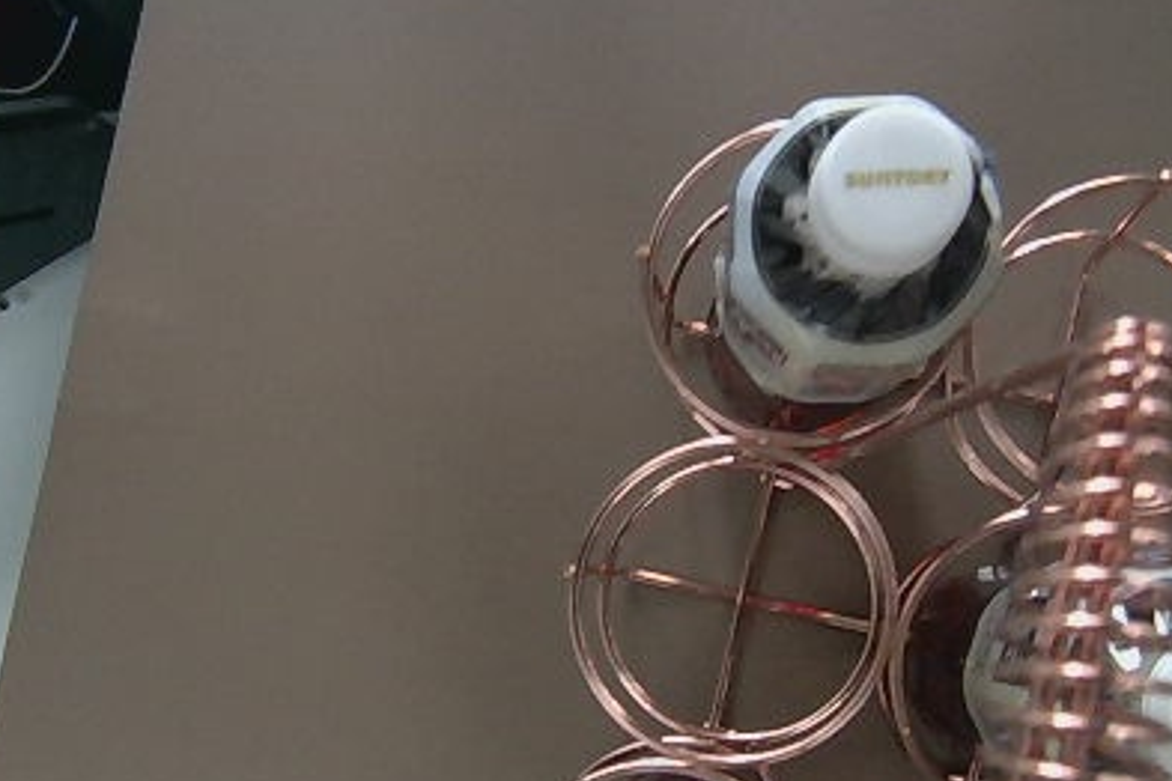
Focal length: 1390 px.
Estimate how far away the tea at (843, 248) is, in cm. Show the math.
Physical size ≈ 5.9 cm
Endpoints: (723, 248), (997, 248)
Size in the image = 997 − 723 = 274 px
Depth = focal length × physical size ÷ size in the image = 1390 × 5.9 ÷ 274 = 29.9 cm
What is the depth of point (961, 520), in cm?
47.3
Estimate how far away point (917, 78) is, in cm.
48.4
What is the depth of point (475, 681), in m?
0.50
